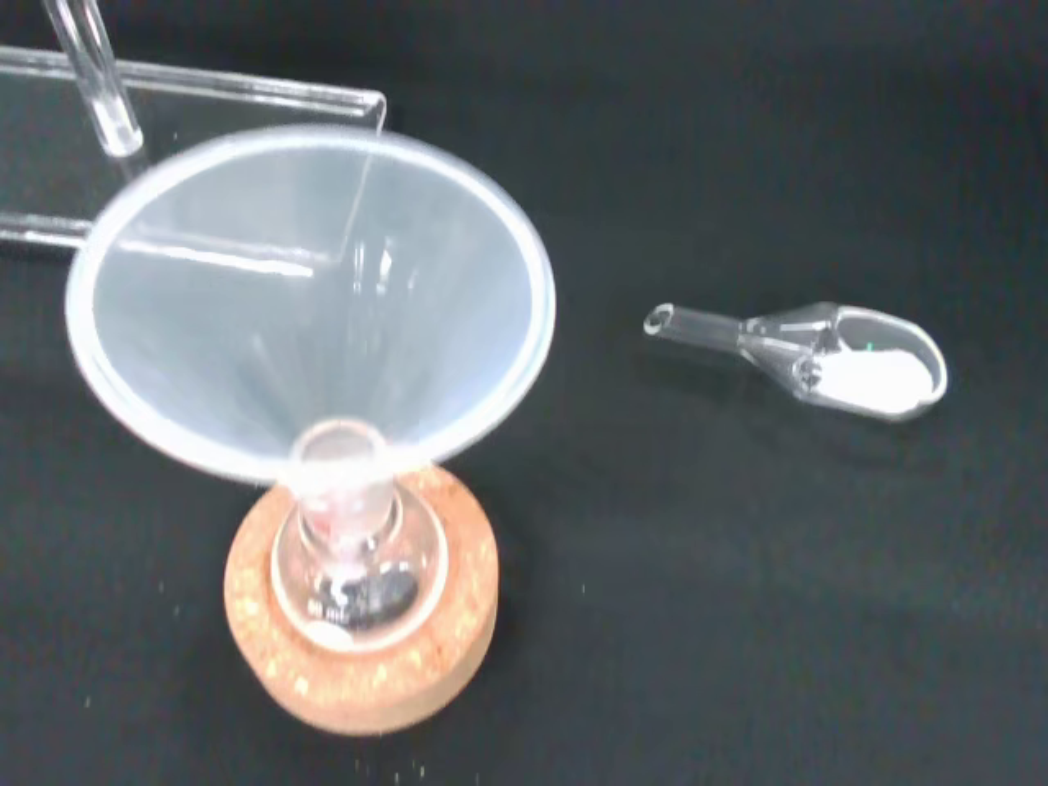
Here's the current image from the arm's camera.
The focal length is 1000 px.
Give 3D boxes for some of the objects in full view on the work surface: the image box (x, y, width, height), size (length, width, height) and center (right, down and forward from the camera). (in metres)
glass weighing funnel: [644, 303, 304, 118]; [0.106, 0.030, 0.027]; [0.098, -0.017, 0.362] m

